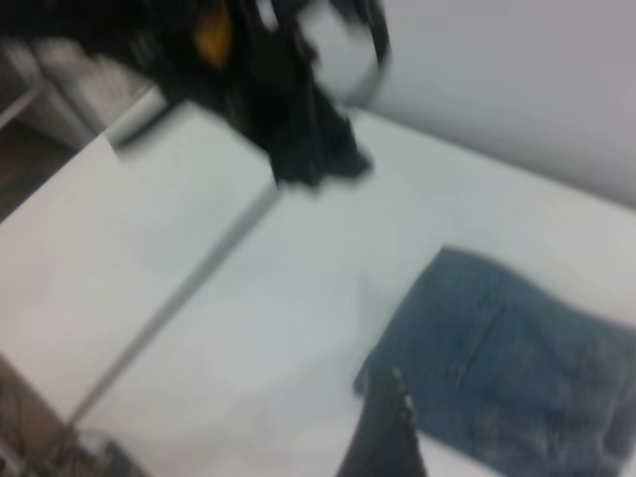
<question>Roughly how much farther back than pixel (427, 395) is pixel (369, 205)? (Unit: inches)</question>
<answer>About 8.0 in.</answer>
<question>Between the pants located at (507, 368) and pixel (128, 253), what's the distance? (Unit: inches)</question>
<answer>About 21.8 in.</answer>
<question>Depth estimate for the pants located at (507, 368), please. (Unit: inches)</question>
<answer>About 24.0 in.</answer>
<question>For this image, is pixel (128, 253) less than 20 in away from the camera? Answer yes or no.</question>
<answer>No.</answer>
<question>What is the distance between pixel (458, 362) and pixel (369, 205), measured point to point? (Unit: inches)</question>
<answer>About 10.7 in.</answer>
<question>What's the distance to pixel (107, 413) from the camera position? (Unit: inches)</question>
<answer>About 29.5 in.</answer>
